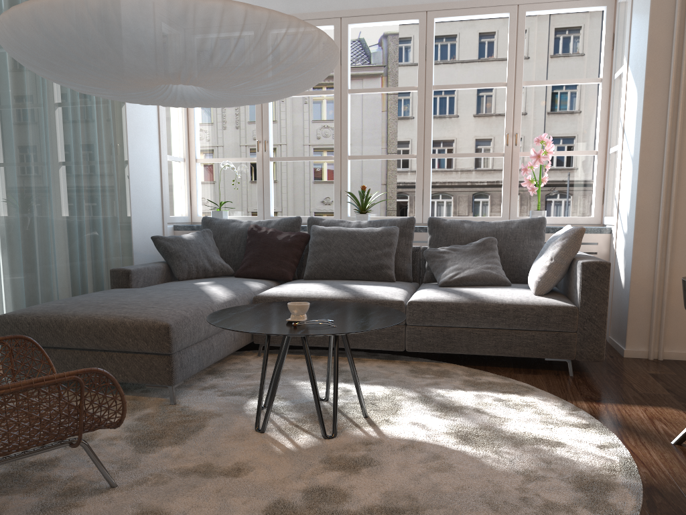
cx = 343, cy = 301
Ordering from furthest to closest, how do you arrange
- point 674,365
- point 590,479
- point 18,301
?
point 674,365 > point 18,301 > point 590,479

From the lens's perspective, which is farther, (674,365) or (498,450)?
(674,365)

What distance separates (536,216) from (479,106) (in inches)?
2189

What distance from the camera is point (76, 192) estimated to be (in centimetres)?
380

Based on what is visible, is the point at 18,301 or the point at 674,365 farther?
the point at 674,365

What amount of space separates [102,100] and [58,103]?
45cm

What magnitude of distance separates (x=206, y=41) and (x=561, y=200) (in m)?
55.9

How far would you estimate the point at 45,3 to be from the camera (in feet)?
6.71

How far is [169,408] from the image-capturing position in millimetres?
2749

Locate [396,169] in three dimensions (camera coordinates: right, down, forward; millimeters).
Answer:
(5285, -13162, 58782)

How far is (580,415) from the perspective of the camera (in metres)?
2.65

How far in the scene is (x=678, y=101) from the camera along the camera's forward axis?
3516 mm

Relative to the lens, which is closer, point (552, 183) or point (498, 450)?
point (498, 450)

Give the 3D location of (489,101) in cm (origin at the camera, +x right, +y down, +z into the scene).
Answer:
(1370, -1875, 5546)

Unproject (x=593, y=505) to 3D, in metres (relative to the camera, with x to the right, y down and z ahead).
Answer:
(0.78, 0.63, 1.84)

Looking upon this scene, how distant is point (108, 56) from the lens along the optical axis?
87.6 inches

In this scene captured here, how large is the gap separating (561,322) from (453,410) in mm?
979

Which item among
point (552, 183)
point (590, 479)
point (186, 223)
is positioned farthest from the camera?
point (552, 183)

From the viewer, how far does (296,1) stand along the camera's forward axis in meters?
4.85

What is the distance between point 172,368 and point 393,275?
182cm

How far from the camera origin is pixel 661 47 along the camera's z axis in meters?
3.49

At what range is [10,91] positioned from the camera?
10.6ft

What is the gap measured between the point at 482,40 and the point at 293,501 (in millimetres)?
59975
